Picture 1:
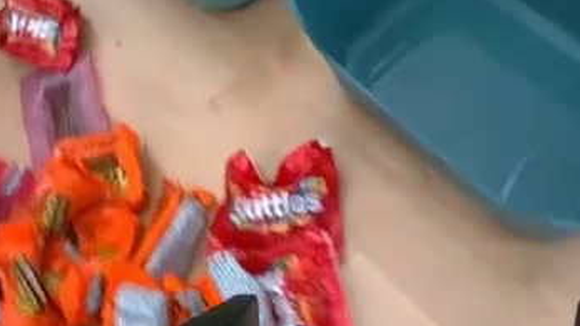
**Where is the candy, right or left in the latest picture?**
left

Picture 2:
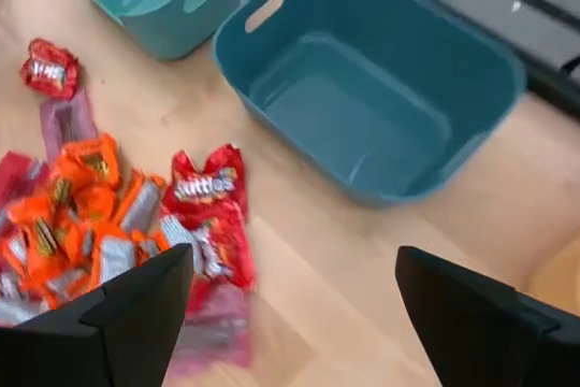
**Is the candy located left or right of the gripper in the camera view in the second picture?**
left

